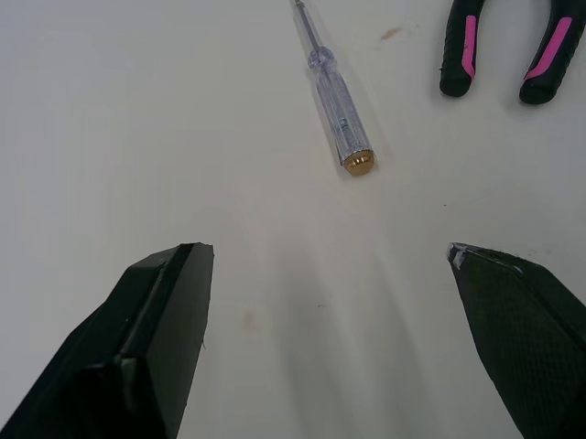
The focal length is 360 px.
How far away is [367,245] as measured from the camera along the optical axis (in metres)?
0.155

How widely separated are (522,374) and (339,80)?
6.01 inches

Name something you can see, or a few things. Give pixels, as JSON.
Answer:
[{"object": "clear screwdriver", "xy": [335, 84]}]

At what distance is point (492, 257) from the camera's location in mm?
84

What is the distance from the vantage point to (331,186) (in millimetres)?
169

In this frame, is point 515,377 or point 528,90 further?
point 528,90

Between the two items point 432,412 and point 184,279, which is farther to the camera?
point 432,412

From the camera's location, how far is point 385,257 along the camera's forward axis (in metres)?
0.152

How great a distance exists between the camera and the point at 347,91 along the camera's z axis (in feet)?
0.588

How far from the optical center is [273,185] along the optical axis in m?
0.176

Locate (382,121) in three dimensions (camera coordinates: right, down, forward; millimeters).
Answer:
(42, -48, 172)

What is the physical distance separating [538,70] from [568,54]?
0.013 meters

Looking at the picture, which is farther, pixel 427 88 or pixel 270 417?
pixel 427 88

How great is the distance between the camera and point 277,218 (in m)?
0.169

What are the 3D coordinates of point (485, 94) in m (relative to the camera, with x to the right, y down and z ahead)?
(0.087, -0.058, 0.163)

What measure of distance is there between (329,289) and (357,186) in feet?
0.161

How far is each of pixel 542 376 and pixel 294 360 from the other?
0.317 feet

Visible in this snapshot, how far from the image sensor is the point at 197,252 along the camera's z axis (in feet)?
0.293
